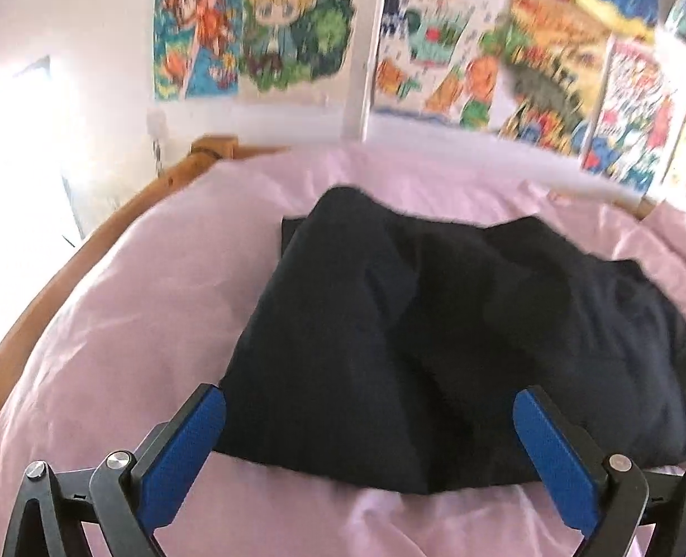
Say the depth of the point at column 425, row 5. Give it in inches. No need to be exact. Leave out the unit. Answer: 21
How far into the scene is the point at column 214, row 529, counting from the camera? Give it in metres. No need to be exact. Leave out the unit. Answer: 0.16
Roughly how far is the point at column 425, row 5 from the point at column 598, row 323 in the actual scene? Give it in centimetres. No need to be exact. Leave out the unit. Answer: 67
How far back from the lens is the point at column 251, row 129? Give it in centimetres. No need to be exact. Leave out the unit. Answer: 75
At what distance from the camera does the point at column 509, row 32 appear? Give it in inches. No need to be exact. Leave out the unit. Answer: 20
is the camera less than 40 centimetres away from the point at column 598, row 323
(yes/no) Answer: yes
